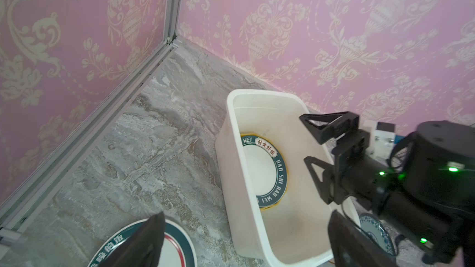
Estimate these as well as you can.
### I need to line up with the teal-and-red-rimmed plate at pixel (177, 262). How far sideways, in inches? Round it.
5 inches to the left

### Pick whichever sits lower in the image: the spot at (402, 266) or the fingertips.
the spot at (402, 266)

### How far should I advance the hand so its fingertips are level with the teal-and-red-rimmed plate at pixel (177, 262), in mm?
141 millimeters

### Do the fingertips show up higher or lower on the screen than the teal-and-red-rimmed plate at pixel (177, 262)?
higher

